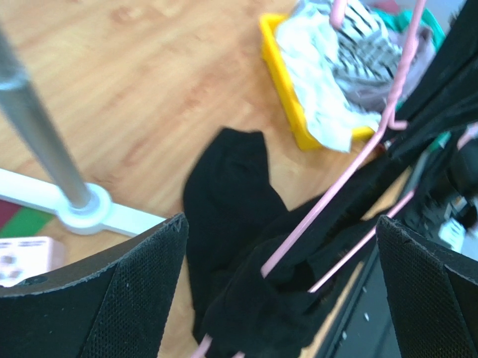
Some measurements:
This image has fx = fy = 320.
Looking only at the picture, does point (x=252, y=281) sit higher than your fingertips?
No
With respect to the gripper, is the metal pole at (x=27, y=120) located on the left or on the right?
Left
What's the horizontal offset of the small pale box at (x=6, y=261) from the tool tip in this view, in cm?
26.7 cm left
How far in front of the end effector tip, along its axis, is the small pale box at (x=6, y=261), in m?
Approx. 0.056 m
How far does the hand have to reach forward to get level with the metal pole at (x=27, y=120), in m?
Approx. 0.082 m
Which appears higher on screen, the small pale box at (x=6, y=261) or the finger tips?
The finger tips
